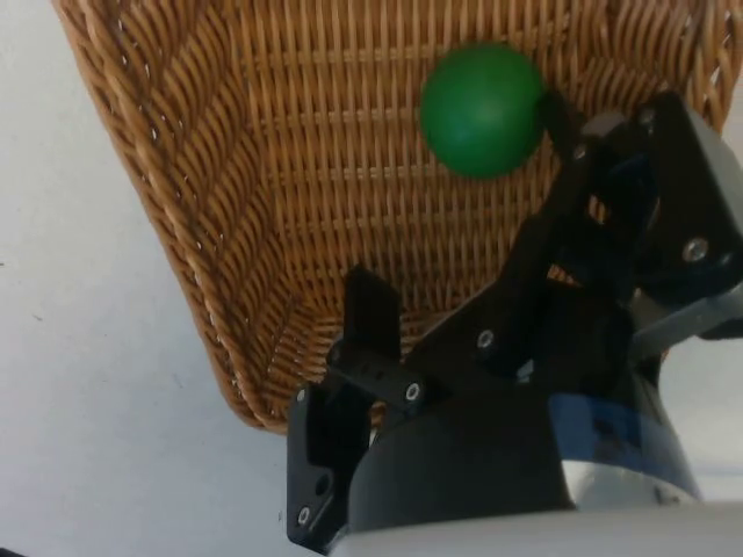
Input: Would the ball at x=481, y=127 make it through a 6cm-wide passage?
Output: Yes.
Input: Find the depth of the ball at x=481, y=127. Use cm.
Output: 24.6cm.
